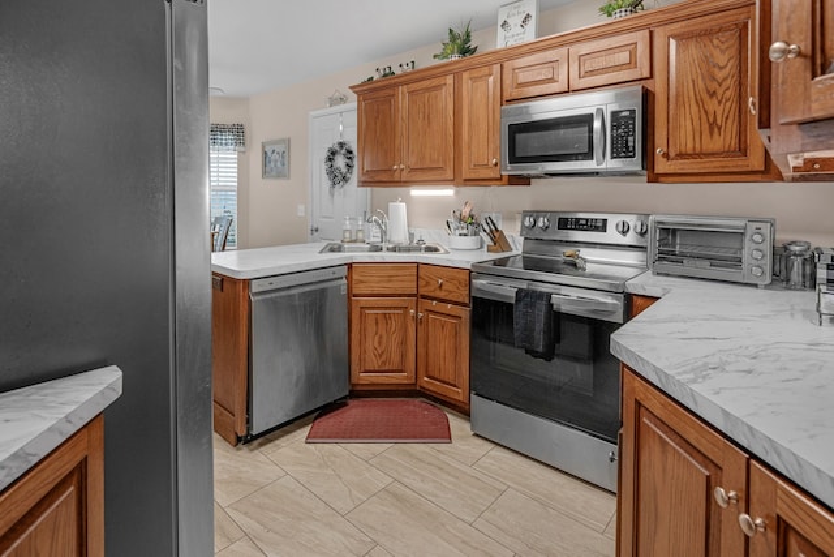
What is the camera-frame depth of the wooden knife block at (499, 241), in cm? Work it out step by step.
Edge pixels: (487, 248), (512, 248)
True span across the view ≈ 15.9 cm
Span in the image = 512 - 487 = 25 px
Focal length ≈ 510 px
Distance = focal length × true span / span in the image = 510 × 15.9 / 25 = 324.4 cm
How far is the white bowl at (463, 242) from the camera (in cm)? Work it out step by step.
Edge pixels: (448, 242), (481, 243)
True span across the view ≈ 21.6 cm
Span in the image = √((481 - 448)² + (243 - 242)²) = 33 px
Distance = focal length × true span / span in the image = 510 × 21.6 / 33 = 333.8 cm
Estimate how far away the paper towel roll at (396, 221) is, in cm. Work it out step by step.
Edge pixels: (398, 199), (400, 244)
True span across the view ≈ 32.7 cm
Span in the image = √((400 - 398)² + (244 - 199)²) = 45 px
Distance = focal length × true span / span in the image = 510 × 32.7 / 45 = 370.6 cm
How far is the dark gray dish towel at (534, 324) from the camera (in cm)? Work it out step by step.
Edge pixels: (534, 289), (534, 358)
True span across the view ≈ 31.6 cm
Span in the image = 358 - 289 = 69 px
Distance = focal length × true span / span in the image = 510 × 31.6 / 69 = 233.6 cm
